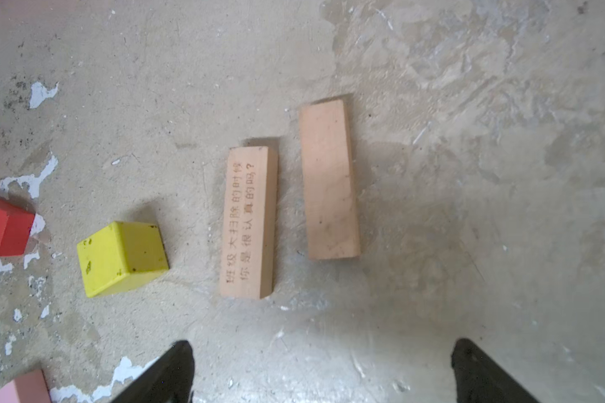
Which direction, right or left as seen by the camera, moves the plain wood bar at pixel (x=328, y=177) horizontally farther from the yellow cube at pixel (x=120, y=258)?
right
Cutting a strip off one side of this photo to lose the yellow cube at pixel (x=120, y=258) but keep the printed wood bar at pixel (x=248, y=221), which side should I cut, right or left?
left
